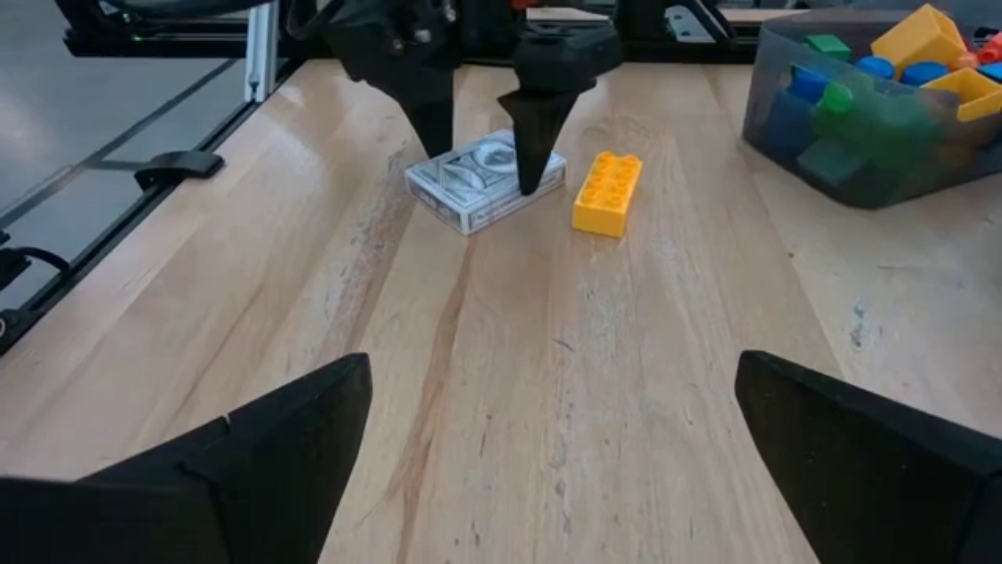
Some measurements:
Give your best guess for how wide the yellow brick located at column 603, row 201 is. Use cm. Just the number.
3
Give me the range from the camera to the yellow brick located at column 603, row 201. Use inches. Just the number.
12
